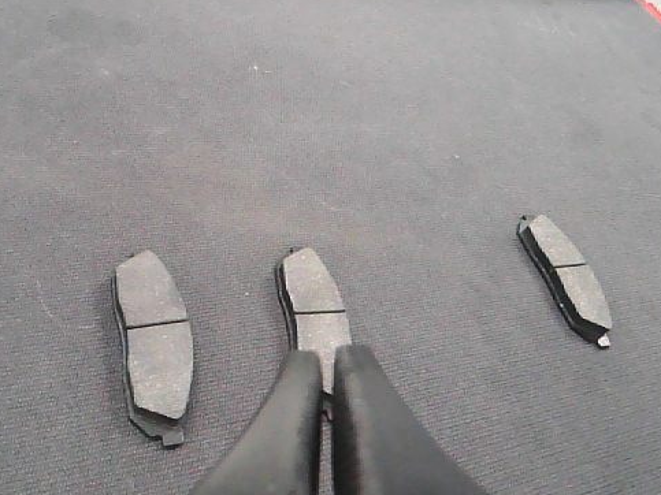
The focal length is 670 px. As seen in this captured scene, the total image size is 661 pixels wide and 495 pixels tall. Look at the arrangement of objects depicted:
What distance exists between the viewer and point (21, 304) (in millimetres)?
352

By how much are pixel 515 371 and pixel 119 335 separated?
0.24 metres

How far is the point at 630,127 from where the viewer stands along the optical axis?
67.1cm

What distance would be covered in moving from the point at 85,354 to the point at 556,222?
365 millimetres

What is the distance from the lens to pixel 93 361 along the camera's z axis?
346 mm

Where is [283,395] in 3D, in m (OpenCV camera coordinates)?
(-0.007, 0.023, 0.105)

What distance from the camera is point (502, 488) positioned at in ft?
1.23

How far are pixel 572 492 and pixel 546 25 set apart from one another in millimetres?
553

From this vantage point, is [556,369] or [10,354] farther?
[556,369]

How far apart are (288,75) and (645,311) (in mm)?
328

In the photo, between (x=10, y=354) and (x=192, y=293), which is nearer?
(x=10, y=354)

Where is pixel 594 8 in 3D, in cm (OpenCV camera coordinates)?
(32.8, -29.7, 83.7)

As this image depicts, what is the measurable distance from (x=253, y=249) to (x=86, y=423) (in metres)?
0.14

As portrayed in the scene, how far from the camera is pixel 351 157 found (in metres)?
0.51

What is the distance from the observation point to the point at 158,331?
35.2cm

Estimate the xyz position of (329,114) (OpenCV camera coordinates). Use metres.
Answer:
(-0.001, -0.106, 0.534)

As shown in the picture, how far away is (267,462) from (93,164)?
1.234 ft

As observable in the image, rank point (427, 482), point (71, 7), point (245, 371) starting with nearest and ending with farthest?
1. point (427, 482)
2. point (245, 371)
3. point (71, 7)

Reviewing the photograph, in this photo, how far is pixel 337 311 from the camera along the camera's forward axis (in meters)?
0.40

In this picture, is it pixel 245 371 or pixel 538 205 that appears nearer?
pixel 245 371

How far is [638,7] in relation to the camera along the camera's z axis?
0.88 metres

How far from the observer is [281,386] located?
10.9cm

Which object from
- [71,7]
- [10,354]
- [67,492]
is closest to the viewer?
[67,492]
